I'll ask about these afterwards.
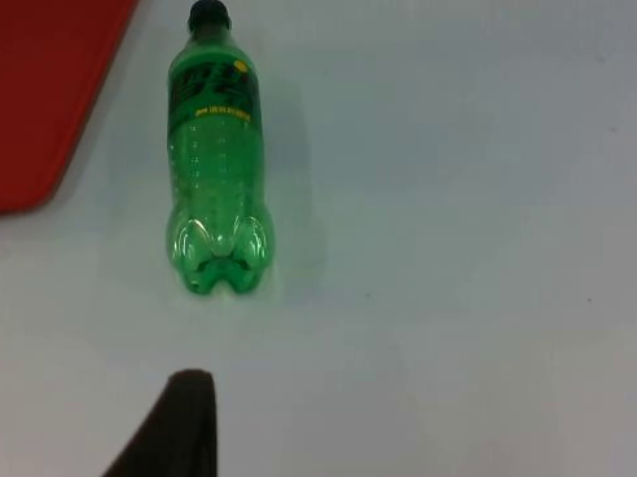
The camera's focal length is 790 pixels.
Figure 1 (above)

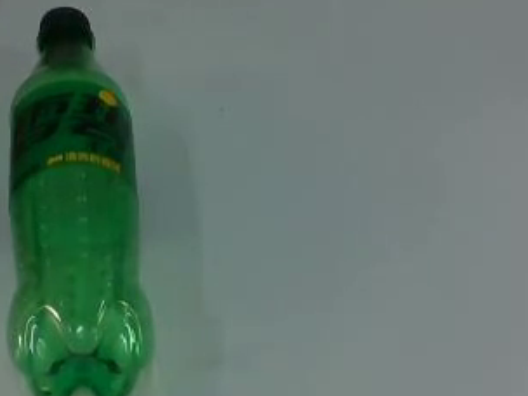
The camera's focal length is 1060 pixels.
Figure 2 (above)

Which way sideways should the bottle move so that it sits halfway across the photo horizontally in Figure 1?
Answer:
right
